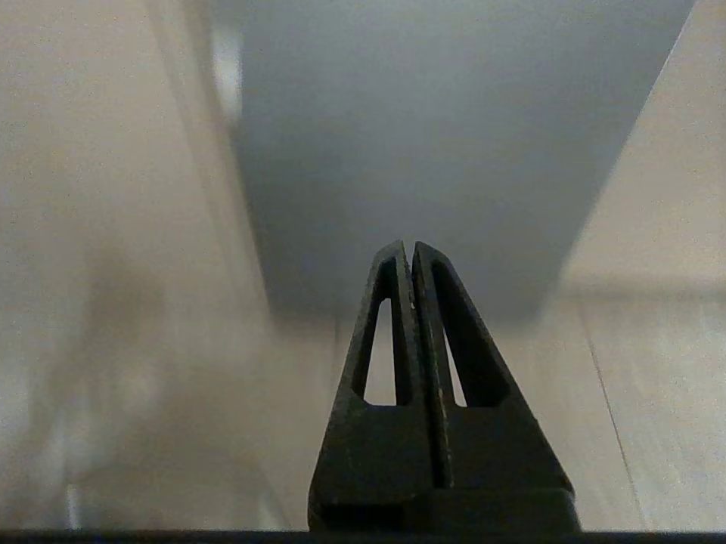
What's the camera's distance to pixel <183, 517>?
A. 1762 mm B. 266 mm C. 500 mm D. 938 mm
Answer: D
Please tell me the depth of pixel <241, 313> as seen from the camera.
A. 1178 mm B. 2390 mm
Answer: A
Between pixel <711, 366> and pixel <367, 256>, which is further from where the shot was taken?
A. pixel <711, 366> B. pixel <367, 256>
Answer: A
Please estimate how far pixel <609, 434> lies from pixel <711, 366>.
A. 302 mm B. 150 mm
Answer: A
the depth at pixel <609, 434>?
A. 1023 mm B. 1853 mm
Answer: A
